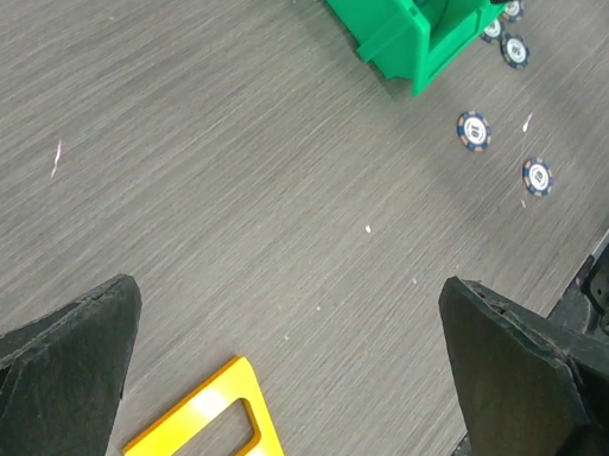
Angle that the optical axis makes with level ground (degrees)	64°
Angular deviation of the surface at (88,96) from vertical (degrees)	90°
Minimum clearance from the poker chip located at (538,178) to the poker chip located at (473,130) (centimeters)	5.0 cm
